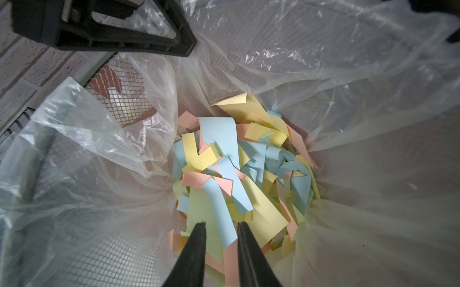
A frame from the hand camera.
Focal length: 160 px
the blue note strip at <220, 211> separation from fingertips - 2.9 in
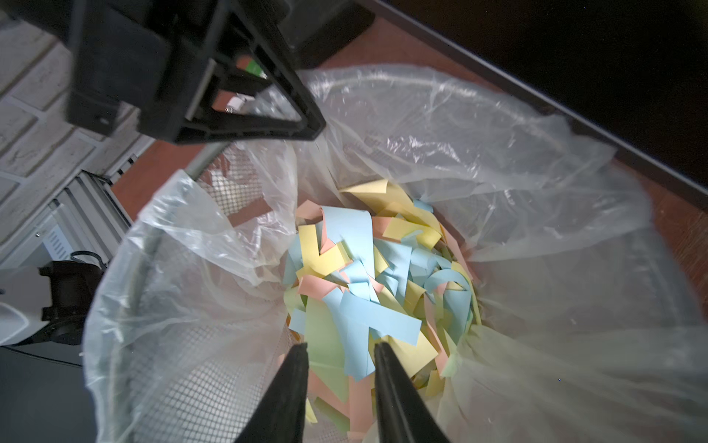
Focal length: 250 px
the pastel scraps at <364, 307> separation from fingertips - 4.8 in
